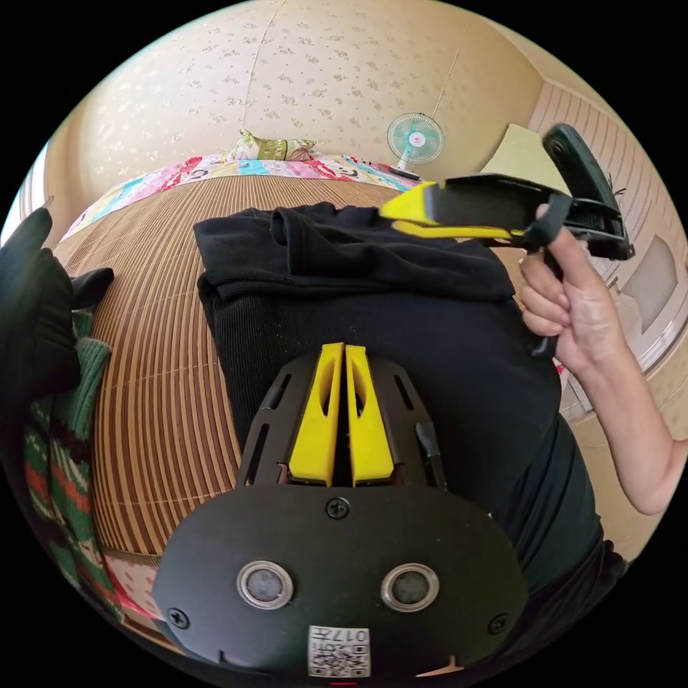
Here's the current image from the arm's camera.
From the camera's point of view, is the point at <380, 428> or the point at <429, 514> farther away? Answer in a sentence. Between the point at <429, 514> and the point at <380, 428>, the more distant from the lens is the point at <380, 428>.
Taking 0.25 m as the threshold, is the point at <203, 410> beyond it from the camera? No.
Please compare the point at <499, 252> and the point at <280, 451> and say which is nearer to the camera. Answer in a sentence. Looking at the point at <499, 252> and the point at <280, 451>, what sits nearer the lens is the point at <280, 451>.
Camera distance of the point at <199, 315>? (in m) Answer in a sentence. In camera coordinates, the point at <199, 315> has a depth of 0.164 m.
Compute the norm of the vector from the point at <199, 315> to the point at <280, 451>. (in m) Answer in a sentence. The direct distance between the point at <199, 315> and the point at <280, 451> works out to 0.169 m.
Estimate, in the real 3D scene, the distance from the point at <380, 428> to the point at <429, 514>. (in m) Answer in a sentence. A string stretched from the point at <380, 428> to the point at <429, 514> would measure 0.038 m.
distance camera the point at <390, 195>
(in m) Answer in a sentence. The point at <390, 195> has a depth from the camera of 0.620 m.
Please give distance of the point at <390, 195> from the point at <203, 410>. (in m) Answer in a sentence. Taking depth into account, the point at <390, 195> and the point at <203, 410> are 0.846 m apart.
